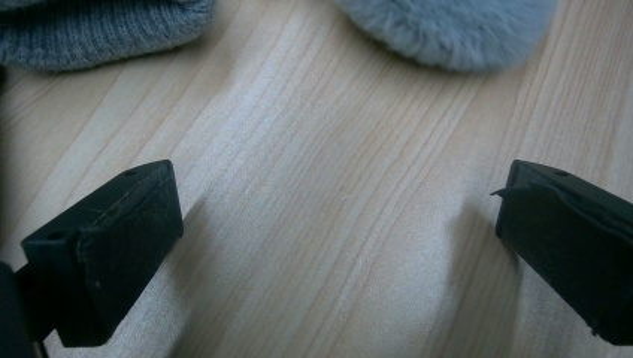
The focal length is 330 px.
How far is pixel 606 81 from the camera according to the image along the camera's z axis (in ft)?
0.386

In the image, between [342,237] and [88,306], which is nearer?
[88,306]

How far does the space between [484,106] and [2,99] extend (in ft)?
0.555

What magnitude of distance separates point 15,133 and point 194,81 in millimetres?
61

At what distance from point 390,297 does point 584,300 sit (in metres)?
0.043

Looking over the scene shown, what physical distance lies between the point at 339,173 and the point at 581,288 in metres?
0.065

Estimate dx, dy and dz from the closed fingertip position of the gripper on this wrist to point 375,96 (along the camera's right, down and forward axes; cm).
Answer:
(1.1, -3.1, 0.3)

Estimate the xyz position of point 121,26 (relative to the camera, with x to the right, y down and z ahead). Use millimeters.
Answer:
(-64, -50, 105)

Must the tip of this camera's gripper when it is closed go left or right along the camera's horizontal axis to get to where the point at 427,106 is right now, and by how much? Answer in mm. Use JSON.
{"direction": "right", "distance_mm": 29}

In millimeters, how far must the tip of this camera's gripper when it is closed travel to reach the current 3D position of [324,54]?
50

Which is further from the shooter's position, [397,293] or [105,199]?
[397,293]

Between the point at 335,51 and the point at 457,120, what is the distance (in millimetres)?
51

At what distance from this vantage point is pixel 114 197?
0.064m

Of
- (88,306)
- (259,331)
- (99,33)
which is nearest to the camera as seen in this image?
(88,306)

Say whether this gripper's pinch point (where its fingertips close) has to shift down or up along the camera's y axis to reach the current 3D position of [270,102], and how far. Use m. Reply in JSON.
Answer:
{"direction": "up", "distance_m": 0.029}

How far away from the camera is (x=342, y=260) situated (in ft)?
0.309

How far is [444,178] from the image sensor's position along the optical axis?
103mm

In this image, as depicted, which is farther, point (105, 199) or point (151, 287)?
point (151, 287)

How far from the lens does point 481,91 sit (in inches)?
4.54

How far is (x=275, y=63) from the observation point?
119 mm

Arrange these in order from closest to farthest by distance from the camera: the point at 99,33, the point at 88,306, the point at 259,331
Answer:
the point at 88,306 → the point at 259,331 → the point at 99,33

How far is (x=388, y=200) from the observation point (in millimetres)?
101

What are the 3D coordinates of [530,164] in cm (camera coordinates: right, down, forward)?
(5.2, -0.3, 7.8)

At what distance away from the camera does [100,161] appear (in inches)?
4.10

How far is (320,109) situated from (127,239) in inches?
2.81

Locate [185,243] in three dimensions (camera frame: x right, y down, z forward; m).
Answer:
(-0.039, 0.019, 0.095)

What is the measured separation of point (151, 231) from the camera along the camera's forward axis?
0.235 ft
